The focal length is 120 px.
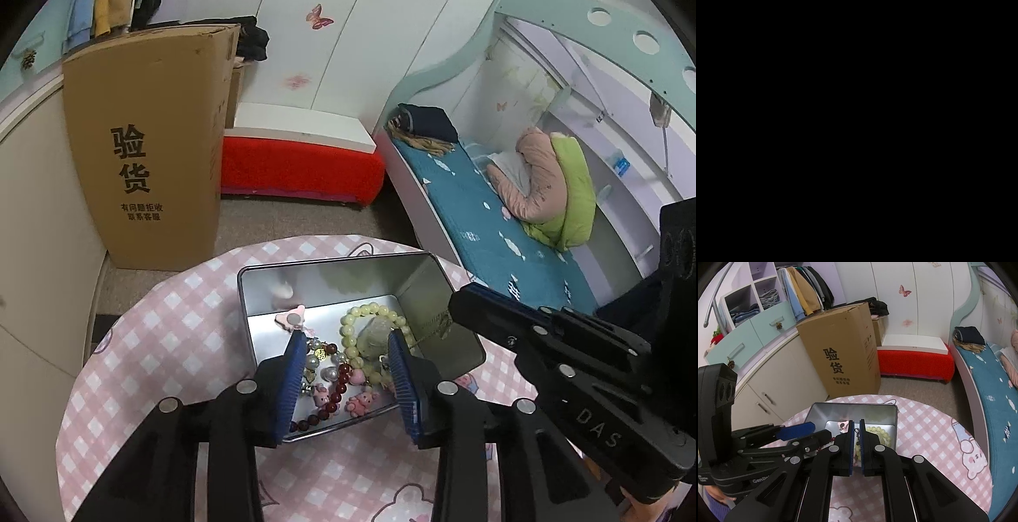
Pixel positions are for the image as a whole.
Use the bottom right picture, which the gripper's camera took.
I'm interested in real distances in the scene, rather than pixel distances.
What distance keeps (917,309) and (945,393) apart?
895 millimetres

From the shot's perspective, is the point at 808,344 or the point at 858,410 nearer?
the point at 858,410

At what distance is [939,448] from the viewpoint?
166 mm

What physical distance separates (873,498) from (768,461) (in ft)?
0.54

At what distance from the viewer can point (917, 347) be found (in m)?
0.96

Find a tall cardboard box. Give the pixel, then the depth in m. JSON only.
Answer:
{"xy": [842, 352], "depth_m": 0.771}

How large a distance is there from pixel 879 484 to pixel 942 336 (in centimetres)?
148.5

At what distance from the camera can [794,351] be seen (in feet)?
2.53

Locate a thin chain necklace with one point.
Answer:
(857,434)

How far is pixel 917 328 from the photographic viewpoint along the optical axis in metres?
1.07

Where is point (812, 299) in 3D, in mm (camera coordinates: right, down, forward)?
(-357, -786, 747)

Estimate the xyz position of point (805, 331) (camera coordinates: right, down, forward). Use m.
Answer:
(-0.345, -0.436, 0.713)

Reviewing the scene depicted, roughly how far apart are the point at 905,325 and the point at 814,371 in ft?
3.44

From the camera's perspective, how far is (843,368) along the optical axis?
2.897 feet

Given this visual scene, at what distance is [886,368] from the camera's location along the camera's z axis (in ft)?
3.87

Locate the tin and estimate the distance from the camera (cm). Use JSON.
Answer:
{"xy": [854, 404], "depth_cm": 19.1}

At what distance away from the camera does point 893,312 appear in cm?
104.1

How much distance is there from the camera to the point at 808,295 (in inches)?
27.69

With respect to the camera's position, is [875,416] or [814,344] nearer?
[875,416]

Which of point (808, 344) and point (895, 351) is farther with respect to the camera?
point (895, 351)

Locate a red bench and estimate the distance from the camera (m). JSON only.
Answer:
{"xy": [914, 362], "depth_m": 1.022}
